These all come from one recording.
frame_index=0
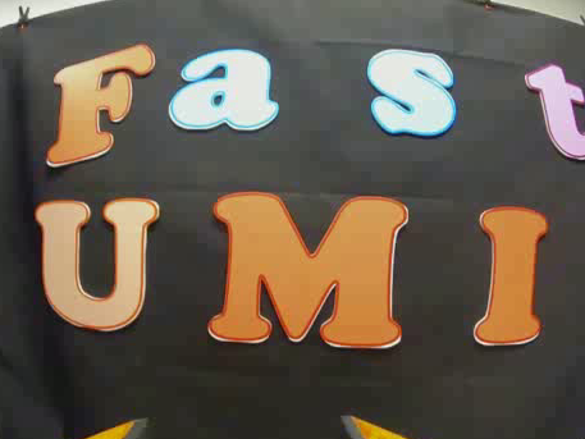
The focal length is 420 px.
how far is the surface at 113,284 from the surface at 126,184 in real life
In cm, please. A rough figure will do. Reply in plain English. It comes to 26cm.
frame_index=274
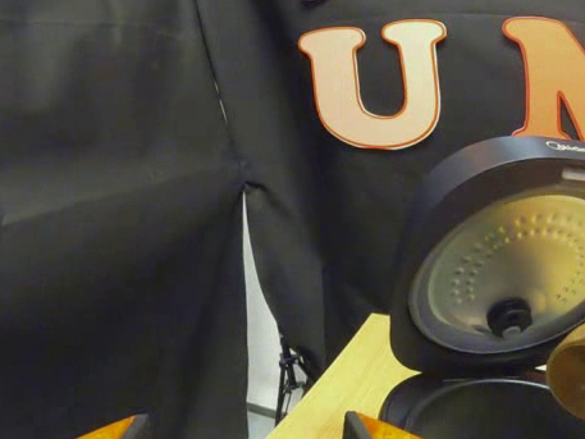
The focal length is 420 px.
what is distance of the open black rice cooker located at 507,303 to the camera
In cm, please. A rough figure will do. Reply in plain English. The depth is 33cm.
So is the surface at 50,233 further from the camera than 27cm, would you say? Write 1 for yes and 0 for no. 1
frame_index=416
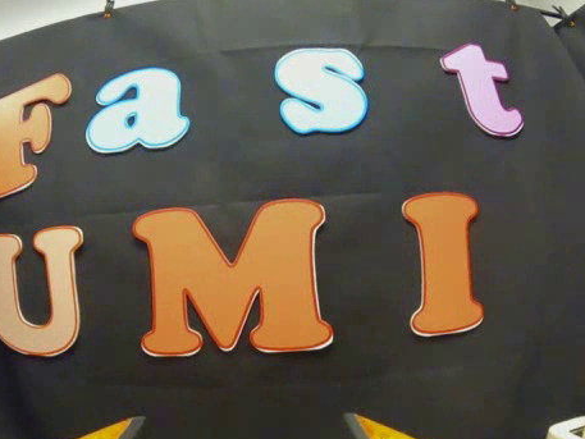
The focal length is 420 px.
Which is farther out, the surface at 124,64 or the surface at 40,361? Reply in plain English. The surface at 124,64.
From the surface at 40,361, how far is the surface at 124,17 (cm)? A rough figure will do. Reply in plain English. Around 106cm.
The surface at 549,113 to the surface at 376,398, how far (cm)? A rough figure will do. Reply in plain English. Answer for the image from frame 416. Looks like 86cm.
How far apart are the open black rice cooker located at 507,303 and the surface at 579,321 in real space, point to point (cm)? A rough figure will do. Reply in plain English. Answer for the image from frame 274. Roughly 9cm in a straight line.
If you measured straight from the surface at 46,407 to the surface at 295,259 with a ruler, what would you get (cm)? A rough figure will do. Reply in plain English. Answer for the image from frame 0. approx 84cm
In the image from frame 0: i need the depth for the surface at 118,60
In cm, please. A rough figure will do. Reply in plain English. The depth is 95cm.
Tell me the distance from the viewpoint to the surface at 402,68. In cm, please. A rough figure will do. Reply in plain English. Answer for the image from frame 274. Looks like 83cm.
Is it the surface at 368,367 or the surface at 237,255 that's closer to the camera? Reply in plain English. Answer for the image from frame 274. The surface at 368,367 is nearer.
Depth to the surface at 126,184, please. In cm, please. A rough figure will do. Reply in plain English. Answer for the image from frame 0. It's about 87cm away.
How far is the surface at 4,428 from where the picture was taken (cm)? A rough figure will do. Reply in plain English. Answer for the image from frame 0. The camera is 82cm from the surface at 4,428.
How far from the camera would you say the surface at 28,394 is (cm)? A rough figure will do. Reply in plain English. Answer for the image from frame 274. It's about 52cm away.
